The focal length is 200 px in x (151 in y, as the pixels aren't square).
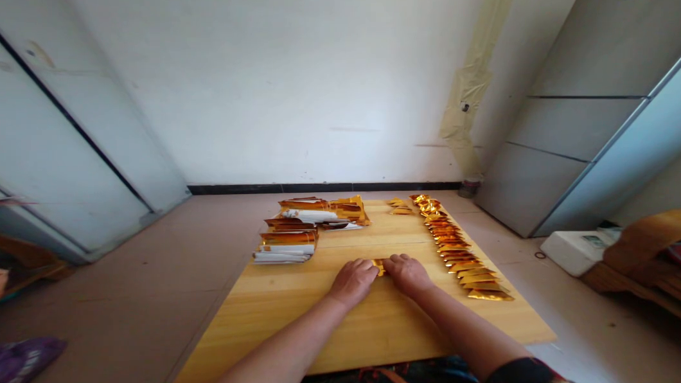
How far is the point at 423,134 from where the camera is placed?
159.4 centimetres

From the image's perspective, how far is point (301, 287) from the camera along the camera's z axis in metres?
0.447

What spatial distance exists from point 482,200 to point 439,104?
3.617 feet

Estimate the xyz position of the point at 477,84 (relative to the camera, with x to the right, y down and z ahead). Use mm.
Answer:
(978, -1022, 1295)

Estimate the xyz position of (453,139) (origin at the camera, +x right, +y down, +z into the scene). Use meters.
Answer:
(0.973, -0.602, 1.598)

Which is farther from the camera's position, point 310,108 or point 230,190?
point 230,190

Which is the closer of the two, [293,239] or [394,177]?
[293,239]

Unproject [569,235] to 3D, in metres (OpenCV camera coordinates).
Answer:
(1.330, 0.343, 0.932)

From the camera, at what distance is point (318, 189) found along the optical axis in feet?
6.390

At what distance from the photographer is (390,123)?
1588 millimetres

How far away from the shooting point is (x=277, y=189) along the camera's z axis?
1967mm

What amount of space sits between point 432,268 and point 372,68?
66.71 inches

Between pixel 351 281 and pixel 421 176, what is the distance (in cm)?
166.5

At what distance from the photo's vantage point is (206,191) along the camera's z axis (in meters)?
2.025

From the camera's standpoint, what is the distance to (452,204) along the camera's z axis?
1.703m

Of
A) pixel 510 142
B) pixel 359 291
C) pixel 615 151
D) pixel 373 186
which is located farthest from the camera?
pixel 373 186

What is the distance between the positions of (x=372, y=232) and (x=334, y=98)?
4.779 feet

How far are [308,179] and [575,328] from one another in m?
1.970

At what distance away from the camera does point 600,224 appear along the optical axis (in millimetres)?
1071

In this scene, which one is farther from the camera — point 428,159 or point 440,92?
point 428,159

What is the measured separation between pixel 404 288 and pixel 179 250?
142.3 centimetres

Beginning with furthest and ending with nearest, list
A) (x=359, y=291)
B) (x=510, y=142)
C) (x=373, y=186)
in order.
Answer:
(x=373, y=186), (x=510, y=142), (x=359, y=291)

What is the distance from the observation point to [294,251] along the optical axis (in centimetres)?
48.2
